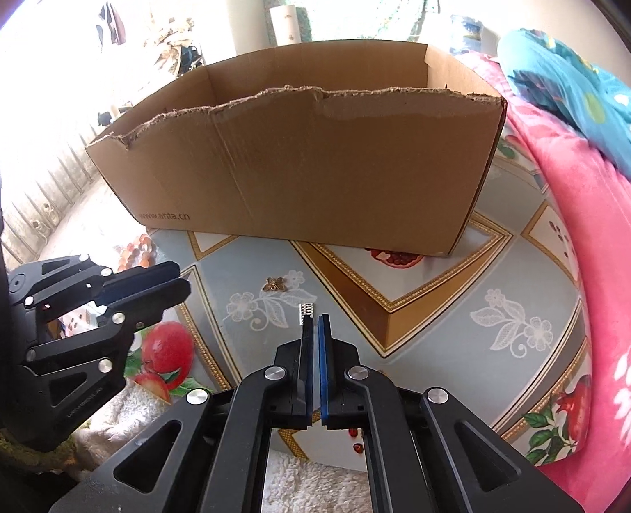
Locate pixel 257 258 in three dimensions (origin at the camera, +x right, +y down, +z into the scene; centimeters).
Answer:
(-4.1, 0.1, 17.8)

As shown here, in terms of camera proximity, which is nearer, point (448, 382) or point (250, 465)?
point (250, 465)

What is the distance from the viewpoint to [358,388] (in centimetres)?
6.9

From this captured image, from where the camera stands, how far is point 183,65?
1.29 metres

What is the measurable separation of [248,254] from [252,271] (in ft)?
0.06

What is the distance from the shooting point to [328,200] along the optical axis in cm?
14.4

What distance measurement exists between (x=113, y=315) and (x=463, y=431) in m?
0.15

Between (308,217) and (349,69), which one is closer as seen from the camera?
(308,217)

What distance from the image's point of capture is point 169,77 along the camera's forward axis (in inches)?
43.68

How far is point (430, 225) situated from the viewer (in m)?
0.14

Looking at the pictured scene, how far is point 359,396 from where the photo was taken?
0.07 metres

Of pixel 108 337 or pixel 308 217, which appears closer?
pixel 108 337

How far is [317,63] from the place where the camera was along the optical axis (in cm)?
24.1

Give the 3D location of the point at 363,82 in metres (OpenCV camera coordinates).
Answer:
(0.058, -0.213, 0.252)

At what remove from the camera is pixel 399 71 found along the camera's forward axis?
0.23 meters

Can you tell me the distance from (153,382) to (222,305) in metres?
0.07

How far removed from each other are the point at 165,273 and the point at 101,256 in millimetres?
208
